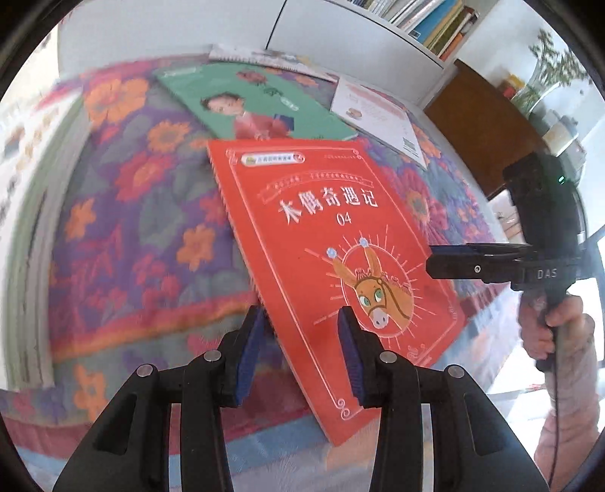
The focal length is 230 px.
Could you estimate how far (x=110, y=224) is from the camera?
0.108 m

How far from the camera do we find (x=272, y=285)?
12.8 cm

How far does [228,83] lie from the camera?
0.217 meters

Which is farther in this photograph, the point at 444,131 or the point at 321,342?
the point at 444,131

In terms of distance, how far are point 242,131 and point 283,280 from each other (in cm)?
14.1

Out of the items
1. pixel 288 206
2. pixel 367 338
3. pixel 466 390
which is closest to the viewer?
pixel 466 390

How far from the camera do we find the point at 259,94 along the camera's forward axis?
8.83 inches

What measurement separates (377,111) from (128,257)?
15.58 inches

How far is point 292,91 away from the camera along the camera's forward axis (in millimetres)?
254

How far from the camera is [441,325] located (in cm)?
16.3

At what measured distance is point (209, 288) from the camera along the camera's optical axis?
11.9cm

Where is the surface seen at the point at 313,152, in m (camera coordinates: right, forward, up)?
(0.011, 0.187, 0.085)

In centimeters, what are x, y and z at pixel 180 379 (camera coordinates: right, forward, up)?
(-4.3, 6.6, -4.6)

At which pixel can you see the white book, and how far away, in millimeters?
(378, 113), 321 millimeters

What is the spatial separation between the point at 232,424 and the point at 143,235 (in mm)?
117

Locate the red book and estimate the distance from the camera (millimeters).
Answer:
(340, 242), 160 millimeters

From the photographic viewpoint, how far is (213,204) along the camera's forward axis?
0.143 metres

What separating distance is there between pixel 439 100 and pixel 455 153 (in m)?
0.199

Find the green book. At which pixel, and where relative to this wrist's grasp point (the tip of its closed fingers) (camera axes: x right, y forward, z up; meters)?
[261,101], offset (-0.043, 0.086, 0.201)

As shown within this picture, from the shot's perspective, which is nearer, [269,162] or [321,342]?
[321,342]
